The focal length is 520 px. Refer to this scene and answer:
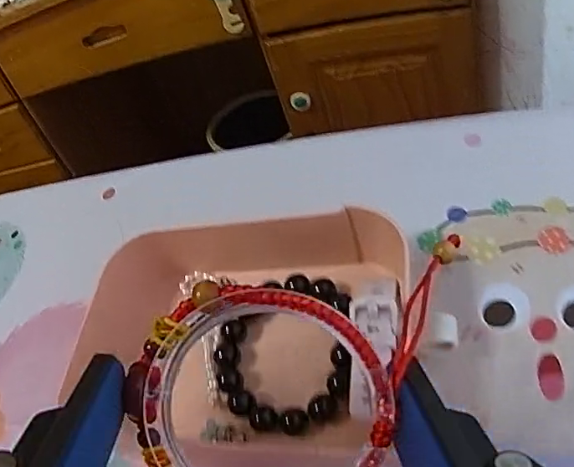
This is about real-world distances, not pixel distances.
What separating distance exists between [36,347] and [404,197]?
277mm

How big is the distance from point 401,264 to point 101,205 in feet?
0.892

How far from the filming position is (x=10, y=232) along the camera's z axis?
1.408 feet

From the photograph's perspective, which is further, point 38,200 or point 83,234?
point 38,200

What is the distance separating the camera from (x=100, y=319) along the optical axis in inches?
11.02

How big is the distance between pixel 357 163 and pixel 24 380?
0.283m

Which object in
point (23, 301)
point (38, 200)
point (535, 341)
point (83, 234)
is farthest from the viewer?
point (38, 200)

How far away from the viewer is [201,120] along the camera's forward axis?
1.418 meters

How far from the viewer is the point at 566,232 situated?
0.279 metres

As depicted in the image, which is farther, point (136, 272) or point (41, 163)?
point (41, 163)

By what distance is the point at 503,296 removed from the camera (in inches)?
10.43

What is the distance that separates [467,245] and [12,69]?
2.891 feet

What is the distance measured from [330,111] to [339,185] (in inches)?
21.47

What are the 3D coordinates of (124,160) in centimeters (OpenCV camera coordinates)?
(-41.3, -18.7, 125.0)

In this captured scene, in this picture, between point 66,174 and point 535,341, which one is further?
point 66,174

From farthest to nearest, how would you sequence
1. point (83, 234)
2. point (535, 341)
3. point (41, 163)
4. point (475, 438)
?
point (41, 163), point (83, 234), point (535, 341), point (475, 438)

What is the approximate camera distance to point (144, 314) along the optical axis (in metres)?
0.308

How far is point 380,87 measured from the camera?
0.820 meters

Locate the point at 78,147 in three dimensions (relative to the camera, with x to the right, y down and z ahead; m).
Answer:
(-0.466, -0.193, 1.070)

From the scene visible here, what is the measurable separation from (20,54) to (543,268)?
35.38 inches

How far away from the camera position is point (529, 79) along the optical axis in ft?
1.709

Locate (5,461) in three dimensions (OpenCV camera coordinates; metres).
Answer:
(-0.048, 0.040, 0.072)

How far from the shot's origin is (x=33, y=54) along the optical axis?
0.806m
